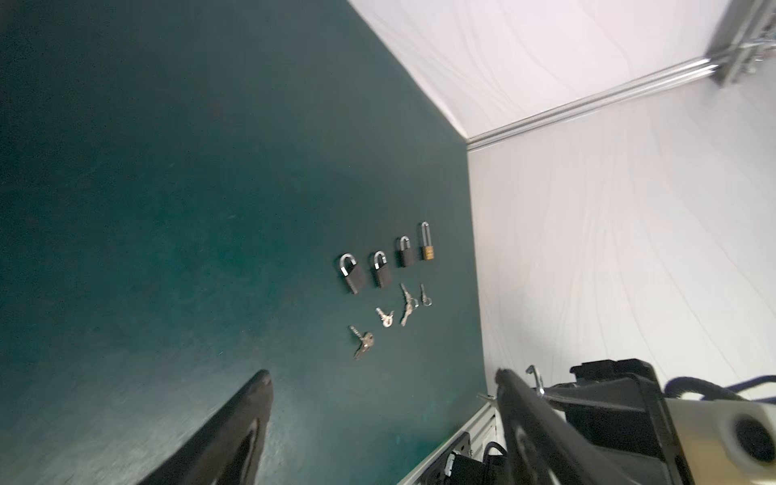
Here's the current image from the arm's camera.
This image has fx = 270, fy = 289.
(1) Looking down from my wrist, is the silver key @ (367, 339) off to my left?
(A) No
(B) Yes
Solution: (B) Yes
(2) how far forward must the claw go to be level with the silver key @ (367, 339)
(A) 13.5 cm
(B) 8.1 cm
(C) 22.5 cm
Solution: (C) 22.5 cm
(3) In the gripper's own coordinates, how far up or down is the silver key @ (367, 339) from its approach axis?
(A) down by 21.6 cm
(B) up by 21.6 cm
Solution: (A) down by 21.6 cm
